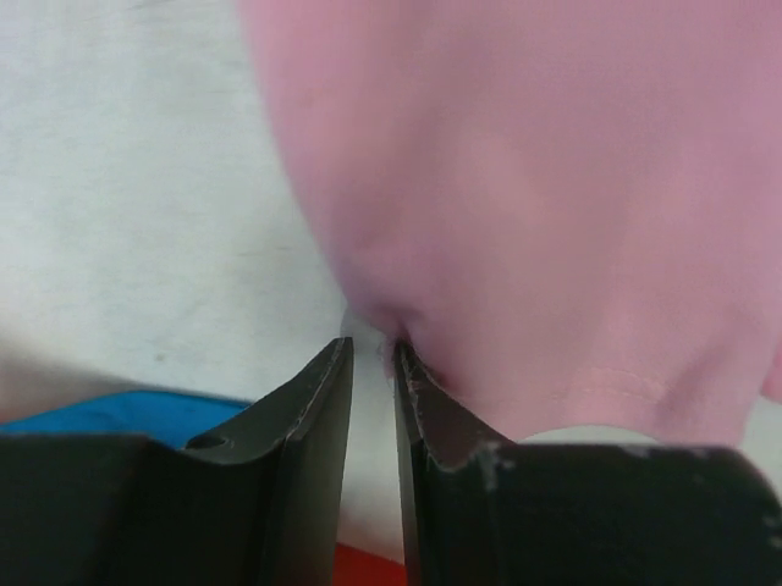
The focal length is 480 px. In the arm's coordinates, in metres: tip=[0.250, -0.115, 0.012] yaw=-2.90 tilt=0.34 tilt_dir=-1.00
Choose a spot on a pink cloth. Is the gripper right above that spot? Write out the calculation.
Pink cloth: at (539, 182)
Where the gripper would land: (373, 348)
Error right in the picture ≈ 0.042 m
Error up in the picture ≈ 0.056 m
Picture right, in the arm's axes = (cos(yaw), sin(yaw)) = (cos(-2.90), sin(-2.90)) = (-0.971, -0.239)
Picture up, in the arm's axes = (-sin(yaw), cos(yaw)) = (0.239, -0.971)
Move = error right × picture right + error up × picture up = 0.042 × (-0.971, -0.239) + 0.056 × (0.239, -0.971) = (-0.027, -0.064) m
Goal = tip + move = (0.250, -0.115) + (-0.027, -0.064) = (0.223, -0.179) m
Length of the move = √((-0.027)² + (-0.064)²) = 0.069 m
Lined up (within 0.02 m)? 0.069 ≥ 0.02, so no
